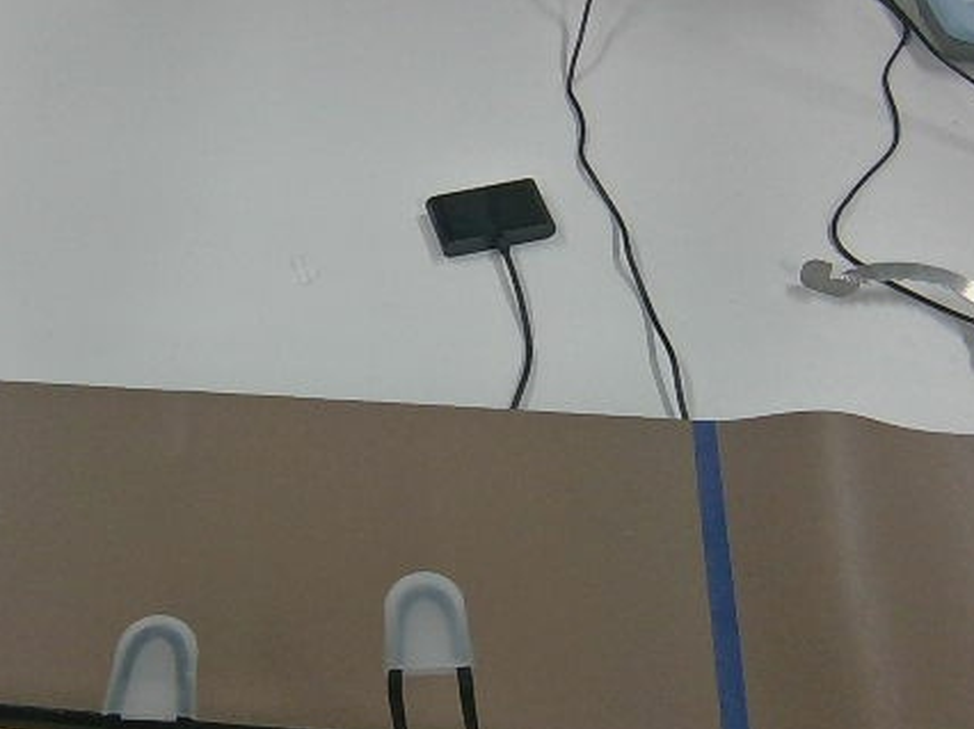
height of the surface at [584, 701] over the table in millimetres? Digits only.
0
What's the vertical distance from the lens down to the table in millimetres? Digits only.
393
